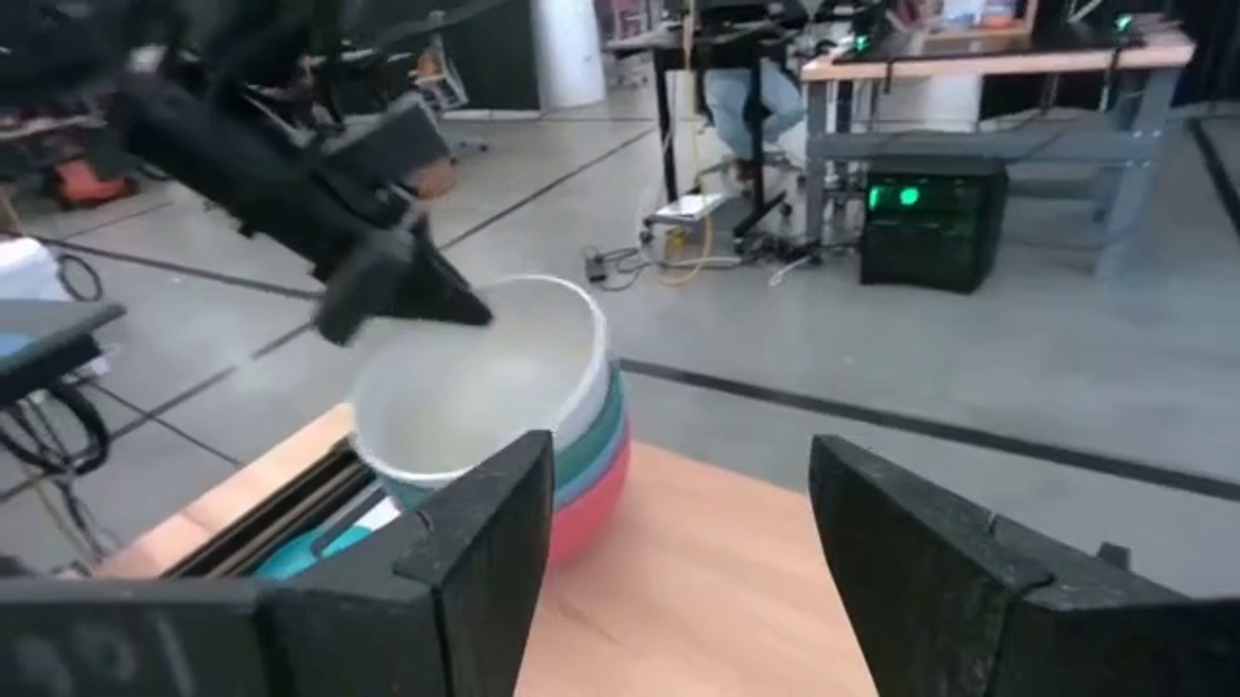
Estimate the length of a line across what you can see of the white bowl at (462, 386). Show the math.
Physical span ~ 14.5 cm
Edges: (356, 420), (608, 338)
Span in the image = sqrt((608 - 356)**2 + (420 - 338)**2) = 265 px
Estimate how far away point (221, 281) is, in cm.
333.2
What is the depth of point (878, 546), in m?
0.081
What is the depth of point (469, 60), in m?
4.717
